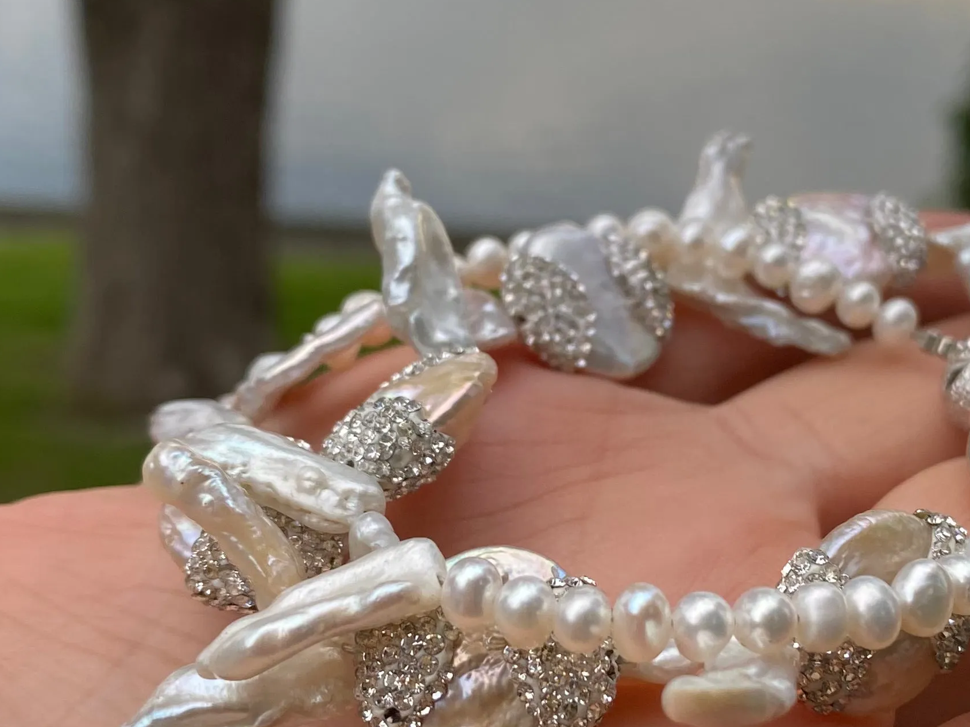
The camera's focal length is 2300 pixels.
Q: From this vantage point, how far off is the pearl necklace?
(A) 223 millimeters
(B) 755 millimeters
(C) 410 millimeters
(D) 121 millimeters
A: A
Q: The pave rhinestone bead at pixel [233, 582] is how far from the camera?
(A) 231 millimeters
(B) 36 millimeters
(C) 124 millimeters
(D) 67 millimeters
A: A
